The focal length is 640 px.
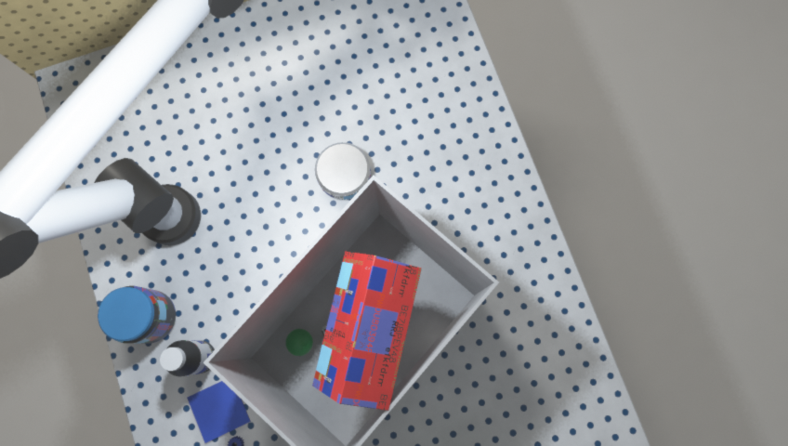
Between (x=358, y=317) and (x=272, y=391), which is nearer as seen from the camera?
(x=358, y=317)

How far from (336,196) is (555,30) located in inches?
40.97

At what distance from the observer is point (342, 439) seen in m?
0.94

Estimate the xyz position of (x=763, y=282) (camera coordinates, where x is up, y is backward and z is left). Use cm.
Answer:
(-15.0, -161.8, -92.7)

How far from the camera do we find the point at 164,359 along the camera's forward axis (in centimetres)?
85.1

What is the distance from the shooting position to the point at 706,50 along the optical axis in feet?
5.68

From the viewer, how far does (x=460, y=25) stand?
3.490 ft

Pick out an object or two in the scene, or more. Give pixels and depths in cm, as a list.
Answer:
- box (366, 331): 72.5 cm
- ball (299, 342): 93.2 cm

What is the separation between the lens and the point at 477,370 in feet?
3.16

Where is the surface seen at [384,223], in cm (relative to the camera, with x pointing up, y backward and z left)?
(-0.1, -100.2, 1.5)

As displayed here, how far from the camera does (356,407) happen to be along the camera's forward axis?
95.2cm

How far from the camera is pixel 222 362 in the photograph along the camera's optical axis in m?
0.81

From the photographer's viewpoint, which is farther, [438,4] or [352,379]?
[438,4]

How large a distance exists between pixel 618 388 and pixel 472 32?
1.980 feet

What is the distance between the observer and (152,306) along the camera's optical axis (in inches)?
35.40

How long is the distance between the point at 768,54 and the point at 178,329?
5.400 feet

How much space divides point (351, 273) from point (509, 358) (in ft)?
1.08

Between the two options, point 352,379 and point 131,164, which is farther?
point 131,164
